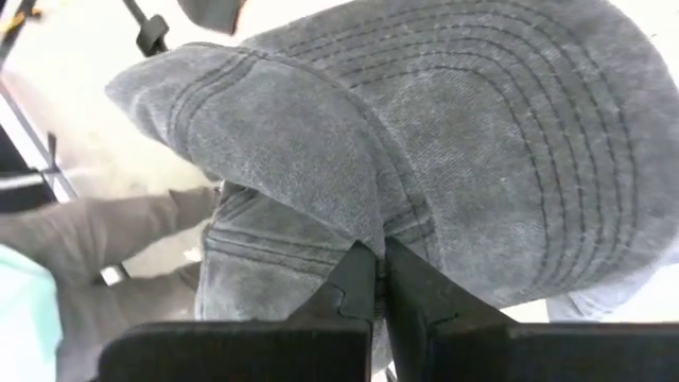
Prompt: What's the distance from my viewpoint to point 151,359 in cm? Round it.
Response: 4

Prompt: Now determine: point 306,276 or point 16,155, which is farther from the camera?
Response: point 16,155

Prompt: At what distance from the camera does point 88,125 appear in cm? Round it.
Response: 176

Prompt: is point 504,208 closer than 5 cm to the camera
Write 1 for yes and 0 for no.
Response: 0

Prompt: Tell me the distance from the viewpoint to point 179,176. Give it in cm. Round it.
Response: 162

